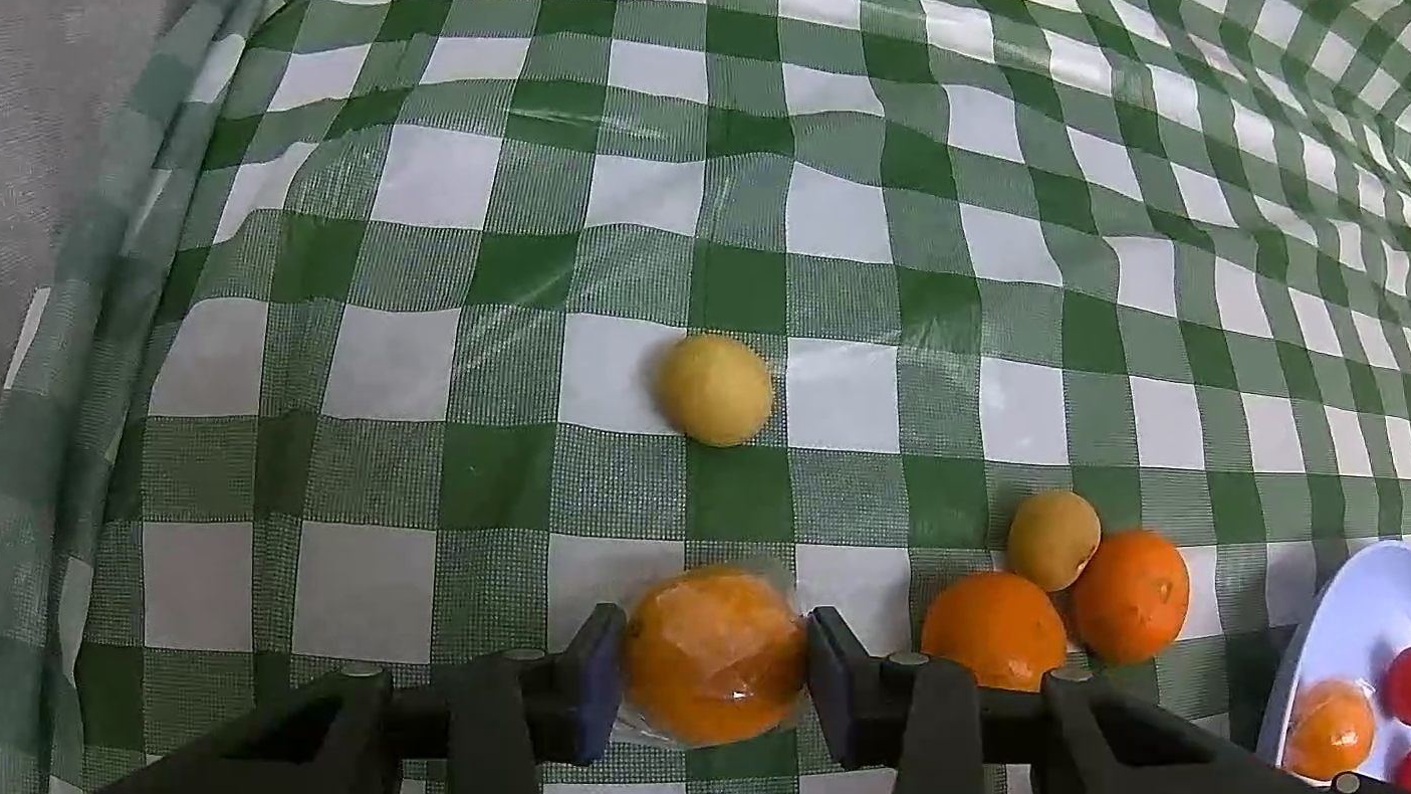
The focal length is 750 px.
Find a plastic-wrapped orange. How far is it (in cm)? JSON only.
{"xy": [711, 646], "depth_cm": 13.1}
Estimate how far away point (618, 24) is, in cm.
23.2
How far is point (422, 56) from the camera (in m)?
0.213
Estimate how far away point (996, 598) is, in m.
0.167
